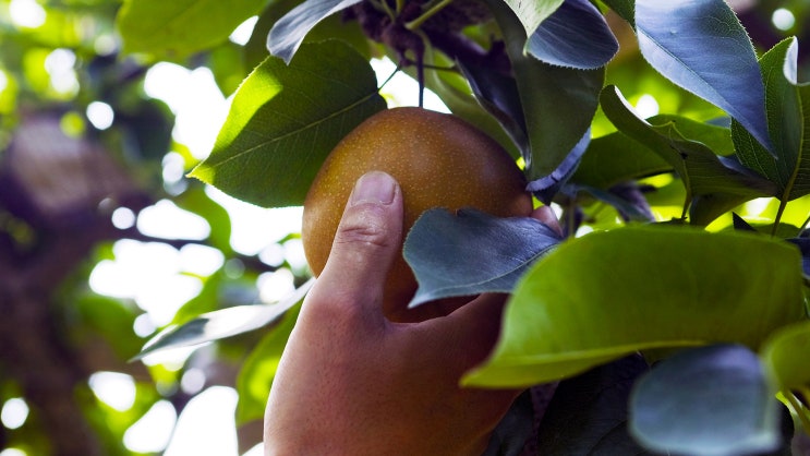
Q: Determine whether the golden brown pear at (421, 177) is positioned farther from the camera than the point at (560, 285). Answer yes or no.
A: yes
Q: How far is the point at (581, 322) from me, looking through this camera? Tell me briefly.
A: About 39.7 centimeters.
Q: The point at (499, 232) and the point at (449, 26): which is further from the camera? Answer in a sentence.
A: My answer is the point at (449, 26).
